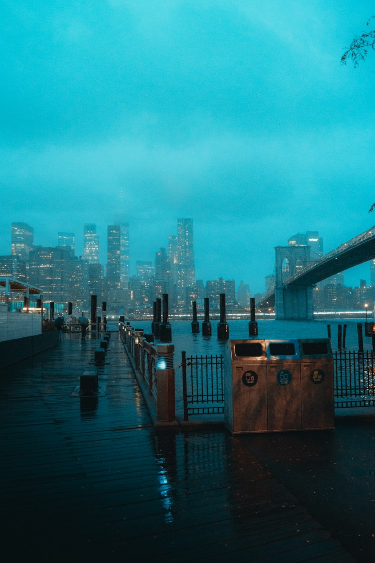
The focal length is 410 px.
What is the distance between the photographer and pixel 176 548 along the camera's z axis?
10.3 feet

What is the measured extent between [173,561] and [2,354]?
1245 centimetres

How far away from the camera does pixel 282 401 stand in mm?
6360

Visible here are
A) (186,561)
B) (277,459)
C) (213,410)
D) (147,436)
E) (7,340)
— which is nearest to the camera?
(186,561)

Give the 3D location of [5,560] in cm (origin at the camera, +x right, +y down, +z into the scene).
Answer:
(-134, 204, 298)

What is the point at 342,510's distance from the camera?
3.84 meters

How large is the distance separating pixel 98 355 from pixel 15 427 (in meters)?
8.46

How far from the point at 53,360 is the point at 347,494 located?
1519cm

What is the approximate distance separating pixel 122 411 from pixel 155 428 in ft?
5.61

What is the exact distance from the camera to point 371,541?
130 inches

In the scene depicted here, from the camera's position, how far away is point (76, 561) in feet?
9.77

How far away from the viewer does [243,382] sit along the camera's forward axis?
248 inches

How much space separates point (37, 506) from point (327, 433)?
4335 mm

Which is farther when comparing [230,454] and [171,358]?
[171,358]

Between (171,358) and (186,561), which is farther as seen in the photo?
(171,358)

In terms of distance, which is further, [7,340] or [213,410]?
[7,340]

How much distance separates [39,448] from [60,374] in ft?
26.0

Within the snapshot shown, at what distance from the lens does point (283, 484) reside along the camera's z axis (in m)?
4.37

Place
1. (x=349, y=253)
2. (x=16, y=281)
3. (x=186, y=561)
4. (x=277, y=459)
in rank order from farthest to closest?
(x=349, y=253) → (x=16, y=281) → (x=277, y=459) → (x=186, y=561)

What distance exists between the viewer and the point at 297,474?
468 cm

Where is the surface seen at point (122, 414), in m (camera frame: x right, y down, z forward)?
(-1.23, 2.53, 7.83)

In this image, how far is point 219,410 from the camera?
405 inches

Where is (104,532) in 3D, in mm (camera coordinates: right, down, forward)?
(-681, 2068, 3375)
